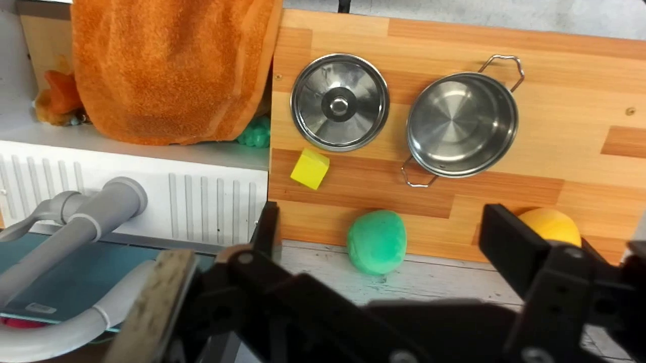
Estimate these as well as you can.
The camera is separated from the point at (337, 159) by 15.7in.
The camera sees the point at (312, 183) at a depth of 14.9in.
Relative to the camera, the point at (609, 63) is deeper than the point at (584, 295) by 10.2in.
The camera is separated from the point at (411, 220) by 16.6in.
